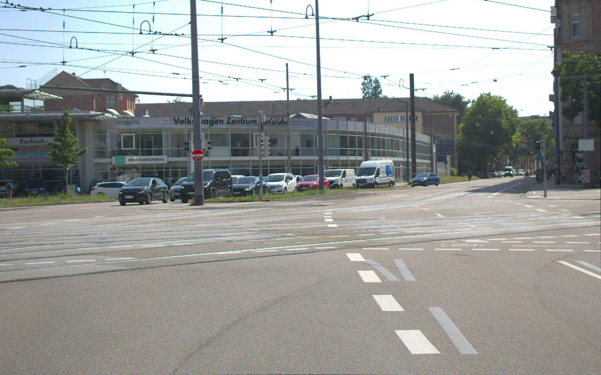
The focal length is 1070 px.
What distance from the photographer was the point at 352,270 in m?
16.8

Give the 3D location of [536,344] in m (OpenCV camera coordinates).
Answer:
(2.21, 1.48, 9.95)

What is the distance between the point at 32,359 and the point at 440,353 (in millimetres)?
3551

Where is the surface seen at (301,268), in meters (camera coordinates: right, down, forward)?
(0.05, 1.34, 16.99)

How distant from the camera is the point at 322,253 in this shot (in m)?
19.7

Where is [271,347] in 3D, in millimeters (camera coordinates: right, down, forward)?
(-248, 1492, 9822)

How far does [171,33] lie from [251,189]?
122 ft

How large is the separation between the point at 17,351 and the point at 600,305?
6961 millimetres

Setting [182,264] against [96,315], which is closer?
[96,315]

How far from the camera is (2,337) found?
1035cm

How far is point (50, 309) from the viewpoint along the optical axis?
12.3 m

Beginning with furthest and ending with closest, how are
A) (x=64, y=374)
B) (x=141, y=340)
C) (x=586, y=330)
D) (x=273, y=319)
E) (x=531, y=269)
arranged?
1. (x=531, y=269)
2. (x=273, y=319)
3. (x=586, y=330)
4. (x=141, y=340)
5. (x=64, y=374)

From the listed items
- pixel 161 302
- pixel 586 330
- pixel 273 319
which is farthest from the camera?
pixel 161 302

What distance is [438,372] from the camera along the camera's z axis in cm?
864

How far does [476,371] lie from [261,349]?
2.07 m

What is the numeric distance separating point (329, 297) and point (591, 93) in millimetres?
68095

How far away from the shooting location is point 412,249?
66.8 ft

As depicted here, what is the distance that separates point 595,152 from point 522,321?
62.8m

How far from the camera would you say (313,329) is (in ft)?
36.2

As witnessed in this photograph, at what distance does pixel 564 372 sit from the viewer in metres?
8.62

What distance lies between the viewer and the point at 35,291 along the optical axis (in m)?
14.1

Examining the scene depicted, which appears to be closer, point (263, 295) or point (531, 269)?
point (263, 295)

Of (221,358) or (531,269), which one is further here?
(531,269)
